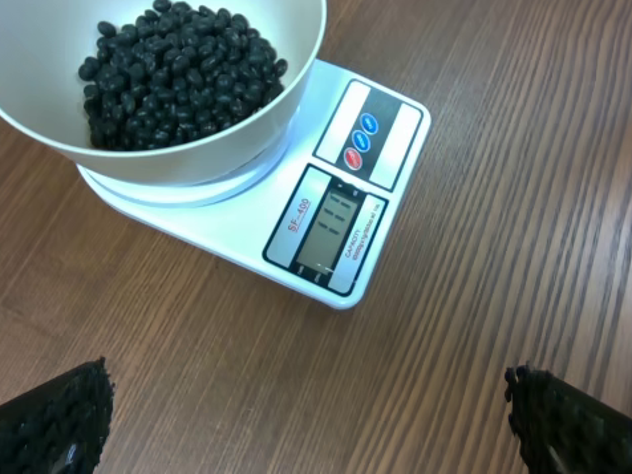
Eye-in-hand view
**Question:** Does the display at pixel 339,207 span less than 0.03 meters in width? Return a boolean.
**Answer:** True

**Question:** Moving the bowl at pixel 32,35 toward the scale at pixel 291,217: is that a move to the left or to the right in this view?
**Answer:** right

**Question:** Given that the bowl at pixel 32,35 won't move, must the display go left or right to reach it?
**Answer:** left

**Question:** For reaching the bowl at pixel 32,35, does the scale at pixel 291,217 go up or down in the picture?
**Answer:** up

